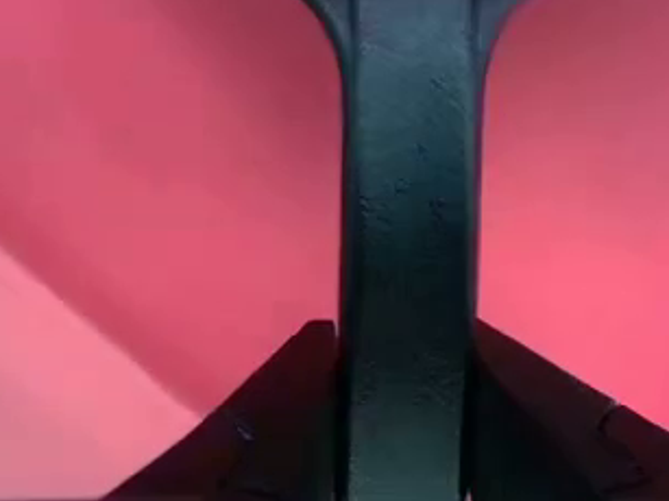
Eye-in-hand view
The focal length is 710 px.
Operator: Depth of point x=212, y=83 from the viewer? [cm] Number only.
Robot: 11.4
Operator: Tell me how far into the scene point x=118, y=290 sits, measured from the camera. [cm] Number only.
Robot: 14.8
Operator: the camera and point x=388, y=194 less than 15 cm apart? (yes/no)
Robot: Yes
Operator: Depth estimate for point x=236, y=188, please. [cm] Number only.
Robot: 12.7
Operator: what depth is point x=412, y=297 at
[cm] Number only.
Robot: 8.2
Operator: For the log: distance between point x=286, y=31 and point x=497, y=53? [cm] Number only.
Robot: 3.2
